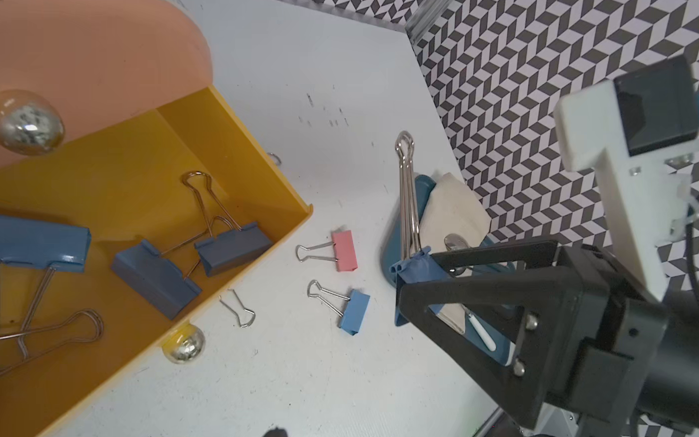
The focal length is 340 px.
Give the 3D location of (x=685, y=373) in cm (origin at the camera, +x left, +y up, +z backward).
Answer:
(-13.6, -5.8, -12.1)

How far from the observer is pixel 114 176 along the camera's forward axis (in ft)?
0.86

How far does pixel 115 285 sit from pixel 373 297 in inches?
12.39

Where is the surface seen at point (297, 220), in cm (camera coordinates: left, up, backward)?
(3.8, -0.3, -26.2)

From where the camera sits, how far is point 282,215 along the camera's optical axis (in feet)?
0.89

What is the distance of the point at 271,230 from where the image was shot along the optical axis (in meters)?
0.29

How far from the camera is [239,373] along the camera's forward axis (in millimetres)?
351

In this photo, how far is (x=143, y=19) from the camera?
0.16 m

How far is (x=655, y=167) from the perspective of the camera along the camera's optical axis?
0.427ft

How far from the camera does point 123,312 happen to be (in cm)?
23.3

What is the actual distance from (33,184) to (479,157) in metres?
0.70

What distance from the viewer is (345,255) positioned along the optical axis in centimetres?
46.6

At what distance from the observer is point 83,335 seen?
0.711ft

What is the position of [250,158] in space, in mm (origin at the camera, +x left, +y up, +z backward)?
(71, 40, -259)

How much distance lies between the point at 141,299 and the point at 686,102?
0.31 m

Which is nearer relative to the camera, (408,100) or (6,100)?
(6,100)

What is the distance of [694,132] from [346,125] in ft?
1.55

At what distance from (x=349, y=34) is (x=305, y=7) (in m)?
0.09

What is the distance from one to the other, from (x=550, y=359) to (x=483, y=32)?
0.70 metres

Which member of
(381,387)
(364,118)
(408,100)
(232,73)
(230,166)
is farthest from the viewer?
(408,100)

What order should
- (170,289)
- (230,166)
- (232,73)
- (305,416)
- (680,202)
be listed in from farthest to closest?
(232,73)
(305,416)
(230,166)
(170,289)
(680,202)

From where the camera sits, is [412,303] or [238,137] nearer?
[412,303]

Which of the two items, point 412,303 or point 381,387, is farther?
point 381,387
